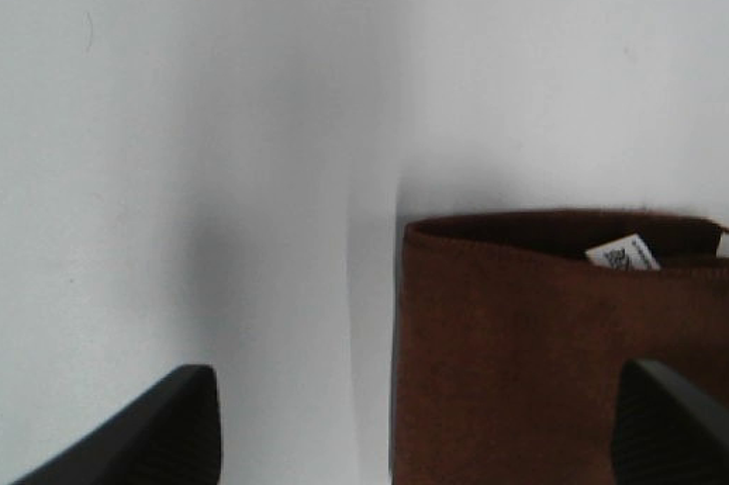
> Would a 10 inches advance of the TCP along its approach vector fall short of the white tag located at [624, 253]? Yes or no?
No.
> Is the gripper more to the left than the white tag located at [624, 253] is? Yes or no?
Yes.
